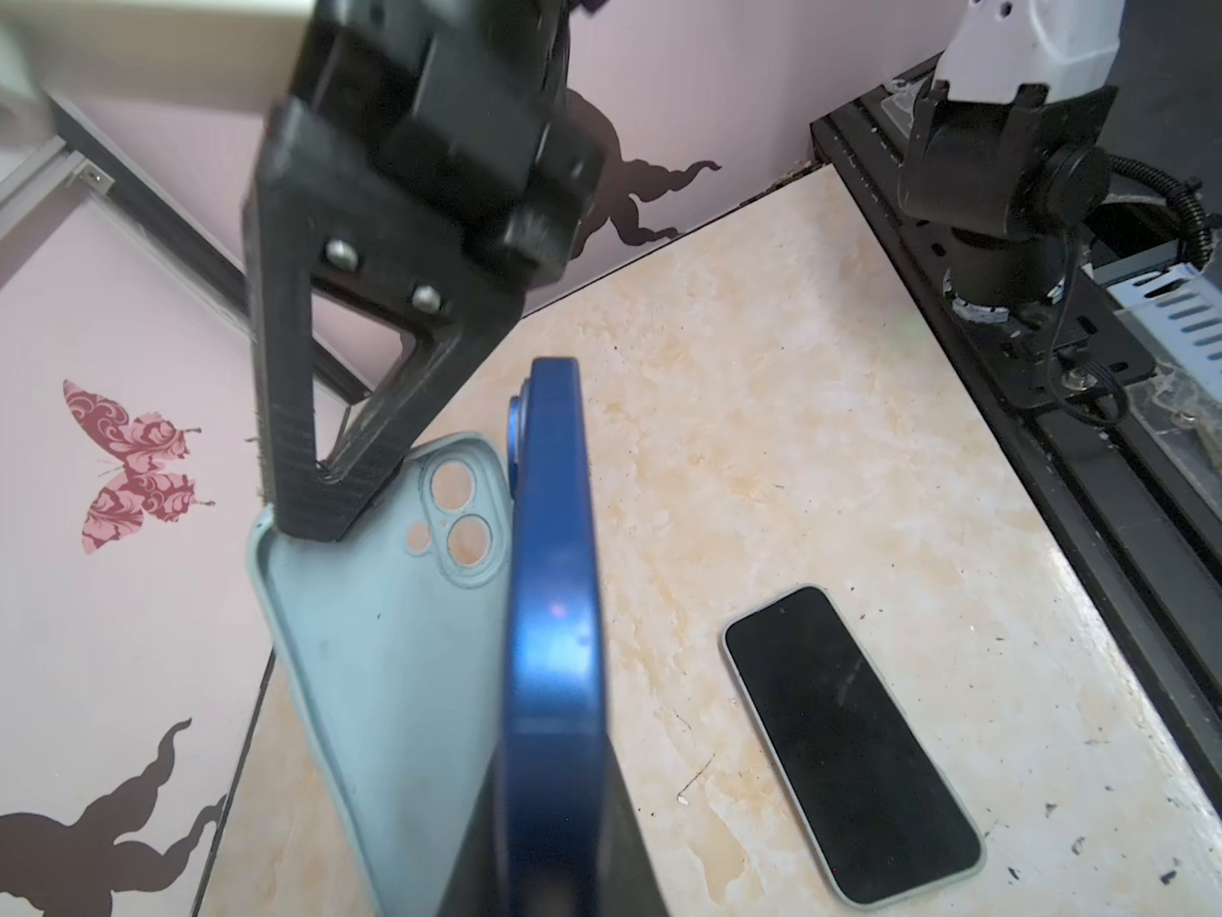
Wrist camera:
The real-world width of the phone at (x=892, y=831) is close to 7.2 centimetres.
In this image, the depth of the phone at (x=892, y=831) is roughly 27.3 centimetres.
